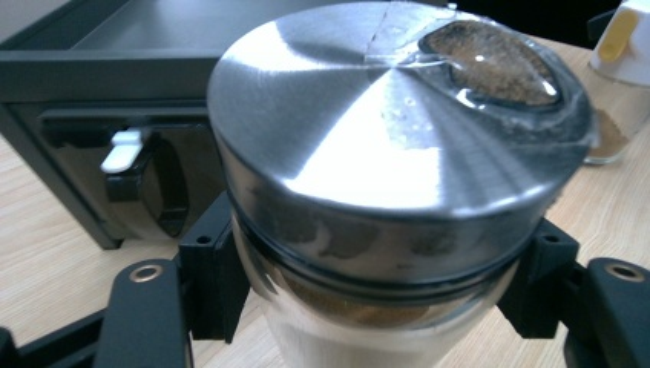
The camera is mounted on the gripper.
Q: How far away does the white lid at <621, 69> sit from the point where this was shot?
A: 22.9 centimetres
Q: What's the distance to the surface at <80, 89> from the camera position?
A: 13.9 centimetres
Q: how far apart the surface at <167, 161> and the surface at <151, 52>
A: 4.9 centimetres
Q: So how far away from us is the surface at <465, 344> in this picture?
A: 16.9 centimetres
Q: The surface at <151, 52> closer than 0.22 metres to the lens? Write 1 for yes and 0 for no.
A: 1
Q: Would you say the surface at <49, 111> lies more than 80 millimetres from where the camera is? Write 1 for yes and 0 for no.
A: 1
